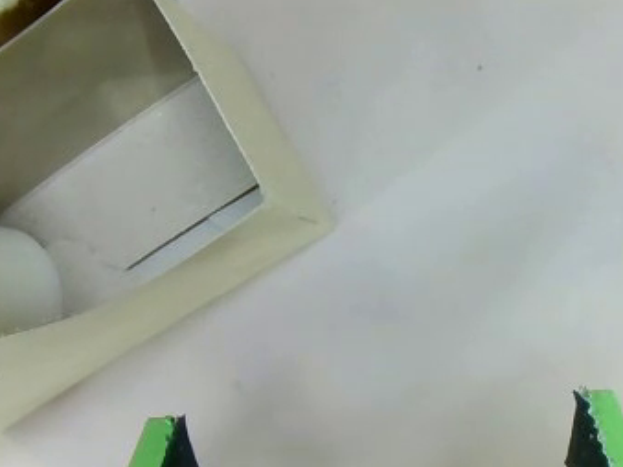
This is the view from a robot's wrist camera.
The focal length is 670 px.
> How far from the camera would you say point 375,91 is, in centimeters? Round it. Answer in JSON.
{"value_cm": 25}
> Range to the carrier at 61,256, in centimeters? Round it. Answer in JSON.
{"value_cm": 27}
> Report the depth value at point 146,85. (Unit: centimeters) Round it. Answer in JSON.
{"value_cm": 25}
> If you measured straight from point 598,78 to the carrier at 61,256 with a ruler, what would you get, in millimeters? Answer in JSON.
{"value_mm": 226}
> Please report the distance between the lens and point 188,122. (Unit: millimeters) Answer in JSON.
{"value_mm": 261}
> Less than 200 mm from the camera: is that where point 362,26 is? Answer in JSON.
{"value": false}
